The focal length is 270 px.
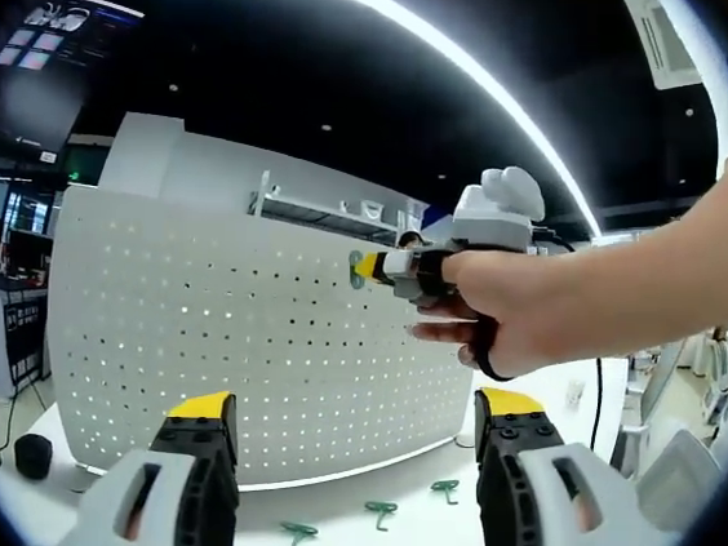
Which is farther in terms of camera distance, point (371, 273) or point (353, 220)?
point (353, 220)

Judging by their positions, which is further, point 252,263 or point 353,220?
point 353,220

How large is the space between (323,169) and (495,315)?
10.682 ft

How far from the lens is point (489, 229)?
19.0cm

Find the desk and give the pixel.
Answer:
[363,538]

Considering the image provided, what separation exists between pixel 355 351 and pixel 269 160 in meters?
2.936

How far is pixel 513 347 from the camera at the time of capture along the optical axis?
0.491 ft

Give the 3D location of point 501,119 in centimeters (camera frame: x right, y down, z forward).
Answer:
(137.3, -149.7, 213.1)

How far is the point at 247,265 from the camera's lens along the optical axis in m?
0.288

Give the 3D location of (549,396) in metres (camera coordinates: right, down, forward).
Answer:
(0.640, 0.427, 0.707)

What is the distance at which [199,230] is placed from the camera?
0.845ft

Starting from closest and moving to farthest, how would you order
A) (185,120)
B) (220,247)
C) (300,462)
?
(220,247)
(300,462)
(185,120)

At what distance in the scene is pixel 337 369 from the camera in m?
0.349

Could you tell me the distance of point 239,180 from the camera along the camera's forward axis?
2566 millimetres

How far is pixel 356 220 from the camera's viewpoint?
2.757m

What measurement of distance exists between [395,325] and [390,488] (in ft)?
0.871

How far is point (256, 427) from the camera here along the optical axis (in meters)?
0.284

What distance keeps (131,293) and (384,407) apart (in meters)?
0.381
